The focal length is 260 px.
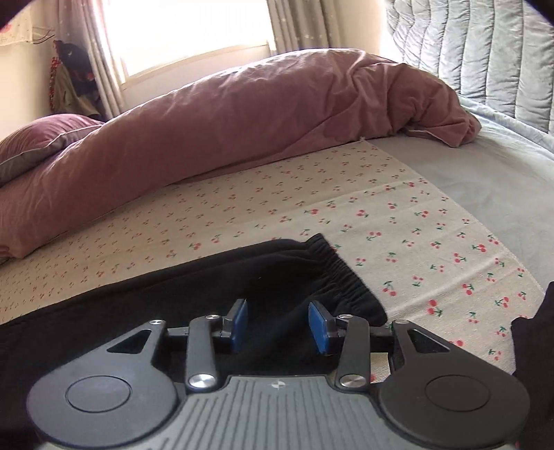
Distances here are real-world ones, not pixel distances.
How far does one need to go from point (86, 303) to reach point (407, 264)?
1.195ft

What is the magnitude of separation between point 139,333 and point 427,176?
40.4 cm

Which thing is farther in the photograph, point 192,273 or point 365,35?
point 365,35

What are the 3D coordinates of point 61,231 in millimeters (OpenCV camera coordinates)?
(-476, -22, 401)

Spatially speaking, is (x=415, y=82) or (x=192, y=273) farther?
(x=415, y=82)

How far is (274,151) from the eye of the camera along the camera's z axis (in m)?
0.470

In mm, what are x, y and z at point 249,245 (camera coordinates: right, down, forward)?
(-34, 4, 268)

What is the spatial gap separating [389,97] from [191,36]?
2.000 metres

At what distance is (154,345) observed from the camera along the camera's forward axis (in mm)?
68

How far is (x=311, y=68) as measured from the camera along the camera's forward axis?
1.487 feet

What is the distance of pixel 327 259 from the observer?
9.15 inches

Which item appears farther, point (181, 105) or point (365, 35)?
point (365, 35)

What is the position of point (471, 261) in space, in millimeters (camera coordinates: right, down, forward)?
(190, 20, 206)

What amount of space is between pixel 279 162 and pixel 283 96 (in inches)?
5.23

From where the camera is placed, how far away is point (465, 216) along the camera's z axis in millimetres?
257

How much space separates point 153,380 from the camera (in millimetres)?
51

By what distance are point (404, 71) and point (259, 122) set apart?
35.7cm

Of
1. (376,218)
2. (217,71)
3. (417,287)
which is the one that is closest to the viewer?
(417,287)

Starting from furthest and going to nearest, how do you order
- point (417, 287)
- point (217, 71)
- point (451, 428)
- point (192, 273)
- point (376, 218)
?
point (217, 71) → point (376, 218) → point (192, 273) → point (417, 287) → point (451, 428)

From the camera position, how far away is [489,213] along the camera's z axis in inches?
10.00

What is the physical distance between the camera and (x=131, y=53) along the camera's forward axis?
57.35 inches

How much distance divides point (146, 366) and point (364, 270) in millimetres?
208

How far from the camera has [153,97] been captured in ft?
5.749
